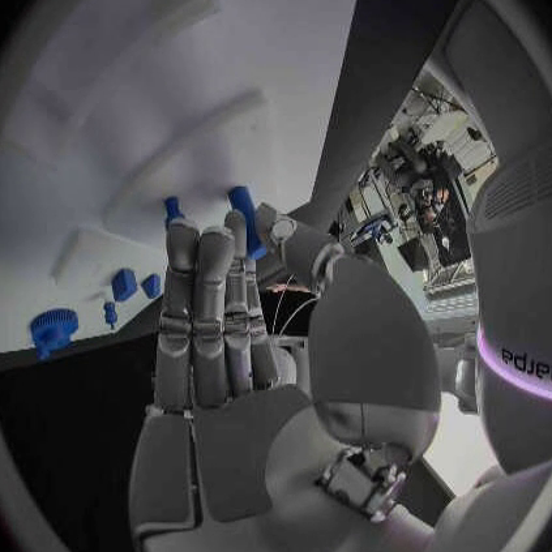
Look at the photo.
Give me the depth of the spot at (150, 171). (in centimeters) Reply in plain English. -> In camera coordinates, the spot at (150, 171) has a depth of 7.4 cm.
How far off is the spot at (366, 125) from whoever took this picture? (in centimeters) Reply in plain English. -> In this image, the depth of the spot at (366, 125) is roughly 13.3 cm.
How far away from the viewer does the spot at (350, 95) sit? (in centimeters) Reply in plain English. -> The distance between the camera and the spot at (350, 95) comes out to 9.6 cm.
